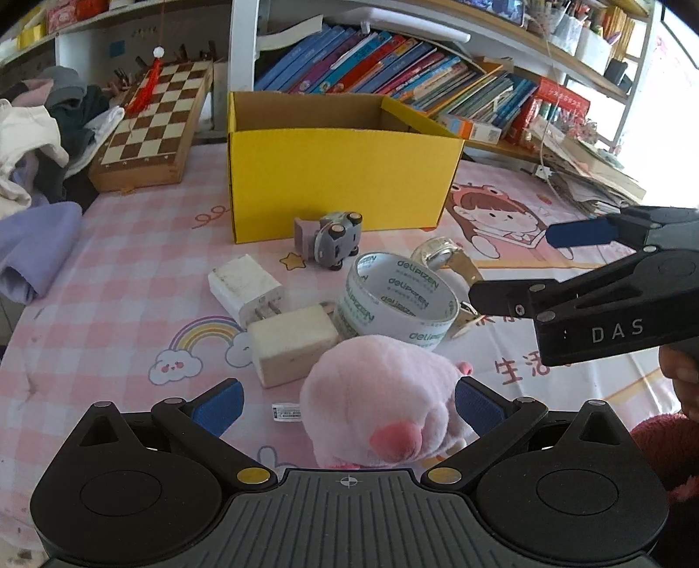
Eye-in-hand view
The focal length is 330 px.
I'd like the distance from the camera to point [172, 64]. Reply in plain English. The range from the camera to point [172, 64] is 412 mm.
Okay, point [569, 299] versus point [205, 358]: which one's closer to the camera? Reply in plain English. Between point [569, 299] and point [205, 358], the one closer to the camera is point [569, 299].
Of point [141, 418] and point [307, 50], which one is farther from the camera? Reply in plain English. Of point [307, 50] and point [141, 418], the one with the larger depth is point [307, 50].
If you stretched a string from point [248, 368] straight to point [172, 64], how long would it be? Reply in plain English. Between point [248, 368] and point [172, 64], the distance is 576 mm.
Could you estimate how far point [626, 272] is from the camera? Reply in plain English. The estimated depth of point [626, 272] from the camera is 96 mm.
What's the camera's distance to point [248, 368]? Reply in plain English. Point [248, 368] has a depth from the camera of 220 mm.
